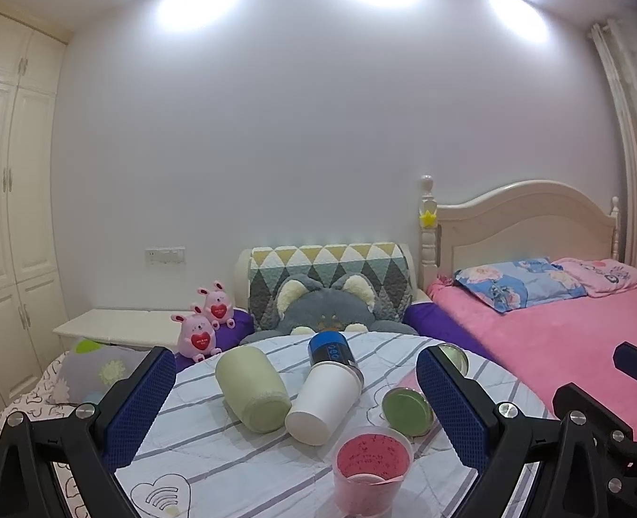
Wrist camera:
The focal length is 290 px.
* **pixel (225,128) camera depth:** 121.7 cm
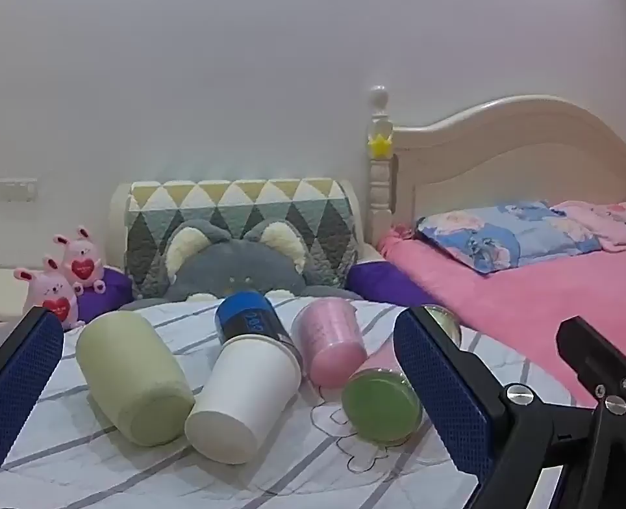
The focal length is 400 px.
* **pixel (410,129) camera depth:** 128.8 cm
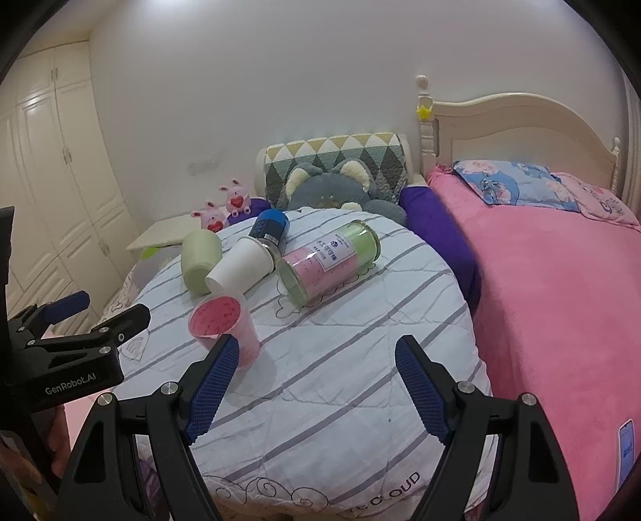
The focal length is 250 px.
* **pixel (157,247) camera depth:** 126.8 cm
